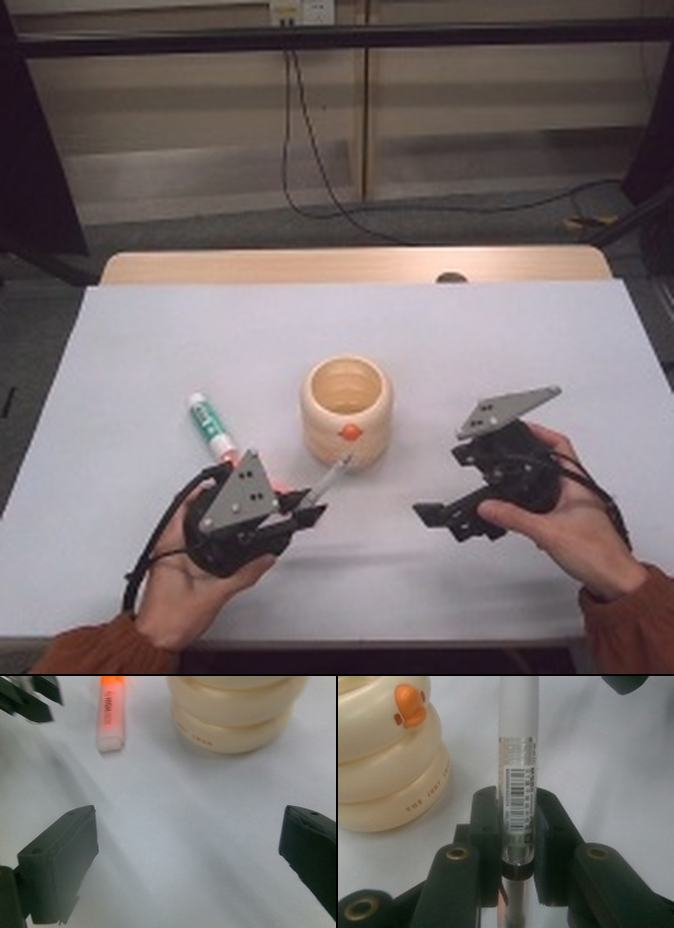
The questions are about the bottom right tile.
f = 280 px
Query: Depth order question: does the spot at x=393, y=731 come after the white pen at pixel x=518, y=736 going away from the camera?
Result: yep
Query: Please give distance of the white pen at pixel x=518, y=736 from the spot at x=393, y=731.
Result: 8.4cm
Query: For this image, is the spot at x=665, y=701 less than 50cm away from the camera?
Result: yep
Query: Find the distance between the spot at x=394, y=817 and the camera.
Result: 17.4cm
